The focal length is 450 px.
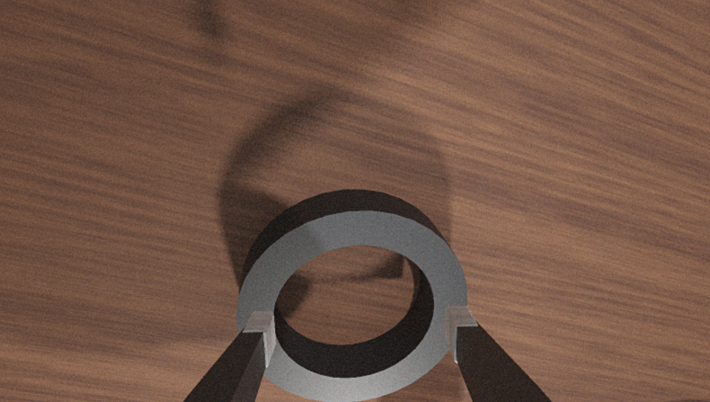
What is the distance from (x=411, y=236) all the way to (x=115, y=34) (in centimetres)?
14.3

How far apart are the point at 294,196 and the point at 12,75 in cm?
11.9

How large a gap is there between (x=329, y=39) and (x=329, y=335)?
15.1 centimetres

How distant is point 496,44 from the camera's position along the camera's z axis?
0.635 ft

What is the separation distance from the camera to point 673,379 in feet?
0.98

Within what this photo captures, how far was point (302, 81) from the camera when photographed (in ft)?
0.62

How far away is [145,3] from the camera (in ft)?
0.55

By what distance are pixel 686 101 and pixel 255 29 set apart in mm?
202

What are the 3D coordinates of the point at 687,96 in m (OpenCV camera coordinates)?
(0.158, -0.049, 0.217)

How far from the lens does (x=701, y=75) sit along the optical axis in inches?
8.41

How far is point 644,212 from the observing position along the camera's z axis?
0.24 m

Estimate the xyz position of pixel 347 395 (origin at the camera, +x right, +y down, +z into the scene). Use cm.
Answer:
(-0.4, 9.9, 23.0)

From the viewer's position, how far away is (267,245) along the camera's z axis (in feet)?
0.63

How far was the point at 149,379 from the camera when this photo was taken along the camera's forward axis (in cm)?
23.8

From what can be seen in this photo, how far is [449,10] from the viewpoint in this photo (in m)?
0.18

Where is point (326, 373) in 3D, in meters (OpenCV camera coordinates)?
(-0.014, 0.086, 0.225)

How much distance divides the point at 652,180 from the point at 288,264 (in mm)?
189
